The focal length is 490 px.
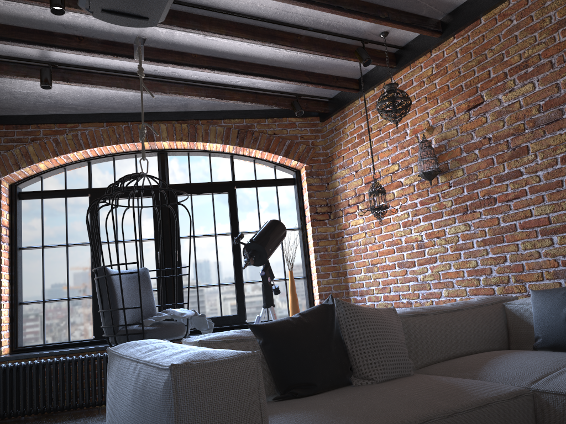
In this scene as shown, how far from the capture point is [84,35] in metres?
3.43

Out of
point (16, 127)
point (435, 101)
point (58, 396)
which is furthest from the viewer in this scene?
point (16, 127)

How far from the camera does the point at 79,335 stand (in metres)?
38.6

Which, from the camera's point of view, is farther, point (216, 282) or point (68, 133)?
point (216, 282)

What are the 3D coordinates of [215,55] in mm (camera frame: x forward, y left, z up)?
(3884, 537, 1267)

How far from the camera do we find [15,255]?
4636 mm

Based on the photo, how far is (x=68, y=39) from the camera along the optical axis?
3389 millimetres

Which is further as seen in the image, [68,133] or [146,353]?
[68,133]

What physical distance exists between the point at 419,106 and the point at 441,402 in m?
2.76

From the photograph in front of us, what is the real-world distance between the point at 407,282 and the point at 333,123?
72.7 inches

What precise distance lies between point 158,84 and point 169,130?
741 millimetres

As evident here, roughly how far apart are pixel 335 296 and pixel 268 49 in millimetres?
2436

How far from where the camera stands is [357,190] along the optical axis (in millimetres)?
4675

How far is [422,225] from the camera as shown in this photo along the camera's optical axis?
3.93m

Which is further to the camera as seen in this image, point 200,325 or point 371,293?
point 371,293

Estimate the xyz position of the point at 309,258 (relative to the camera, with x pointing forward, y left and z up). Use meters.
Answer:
(5.13, -0.27, -0.46)

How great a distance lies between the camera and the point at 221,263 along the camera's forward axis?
42.3m

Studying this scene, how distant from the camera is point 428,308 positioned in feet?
8.95

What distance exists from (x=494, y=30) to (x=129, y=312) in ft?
10.1

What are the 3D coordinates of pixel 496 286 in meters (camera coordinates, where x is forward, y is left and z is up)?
(3.33, -1.45, -0.49)

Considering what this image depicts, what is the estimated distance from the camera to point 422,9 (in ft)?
11.5

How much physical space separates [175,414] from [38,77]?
11.0ft

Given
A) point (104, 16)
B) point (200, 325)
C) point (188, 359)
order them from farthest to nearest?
point (200, 325) → point (104, 16) → point (188, 359)
